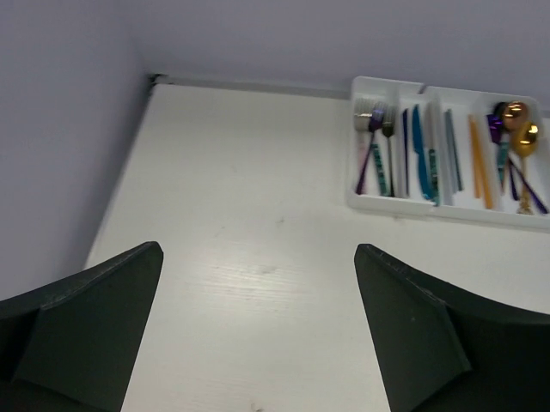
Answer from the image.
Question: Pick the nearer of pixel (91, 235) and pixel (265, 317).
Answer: Pixel (265, 317)

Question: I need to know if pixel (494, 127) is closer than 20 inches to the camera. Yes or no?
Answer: No

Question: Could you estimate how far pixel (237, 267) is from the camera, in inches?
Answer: 20.4 inches

